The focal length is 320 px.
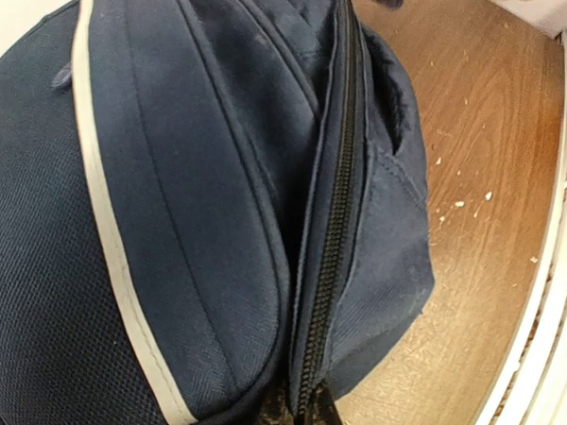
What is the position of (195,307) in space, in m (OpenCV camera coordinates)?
(-0.027, 0.028, 0.090)

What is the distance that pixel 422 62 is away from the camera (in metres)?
0.292

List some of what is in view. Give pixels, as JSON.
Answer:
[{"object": "zip", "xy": [336, 205]}]

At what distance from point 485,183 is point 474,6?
1.081ft

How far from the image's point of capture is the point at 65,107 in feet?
0.411

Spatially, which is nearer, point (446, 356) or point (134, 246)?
point (134, 246)

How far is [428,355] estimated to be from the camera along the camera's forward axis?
7.39 inches

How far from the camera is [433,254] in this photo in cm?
21.5

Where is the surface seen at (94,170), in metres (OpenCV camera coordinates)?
(-0.071, -0.016, 0.105)

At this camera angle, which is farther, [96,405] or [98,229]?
[98,229]

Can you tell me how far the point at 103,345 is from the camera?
86 millimetres

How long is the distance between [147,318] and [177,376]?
0.065 feet

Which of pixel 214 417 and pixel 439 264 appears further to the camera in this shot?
pixel 439 264

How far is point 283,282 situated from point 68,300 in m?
0.076

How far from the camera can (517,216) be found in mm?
223

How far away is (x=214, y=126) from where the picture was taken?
0.112m

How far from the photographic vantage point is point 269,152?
4.47 inches

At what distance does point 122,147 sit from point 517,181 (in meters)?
0.302
